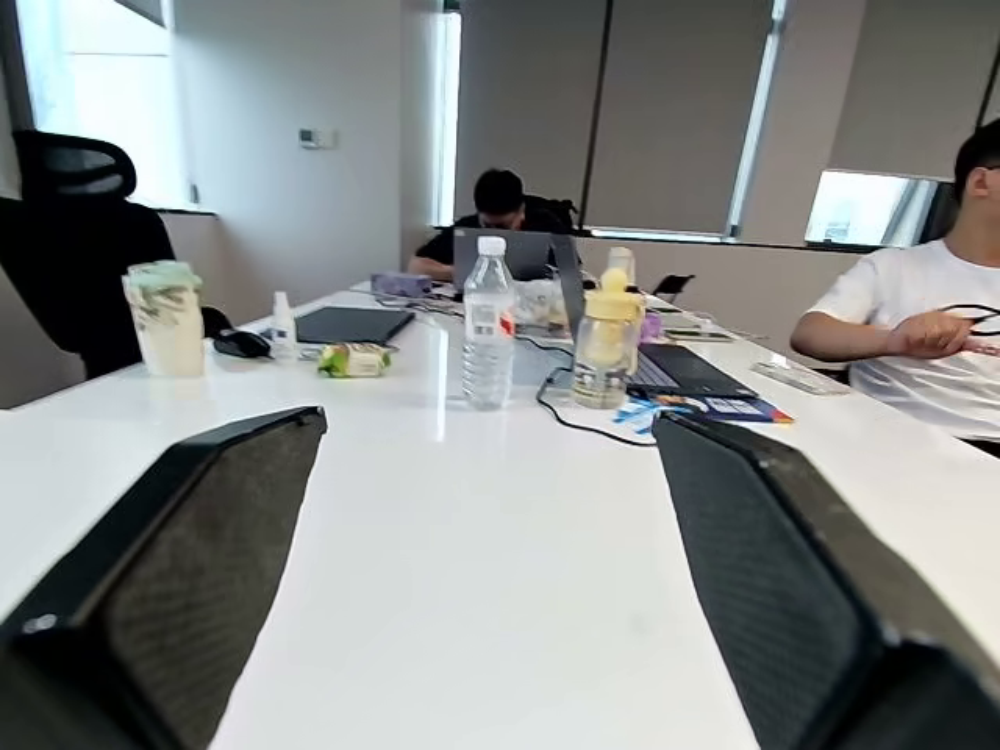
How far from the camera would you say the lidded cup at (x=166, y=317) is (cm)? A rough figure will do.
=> 65
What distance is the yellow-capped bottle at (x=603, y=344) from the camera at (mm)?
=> 665
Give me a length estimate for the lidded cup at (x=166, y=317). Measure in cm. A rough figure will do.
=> 16
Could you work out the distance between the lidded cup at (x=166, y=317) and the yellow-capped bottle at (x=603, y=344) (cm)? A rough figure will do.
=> 60
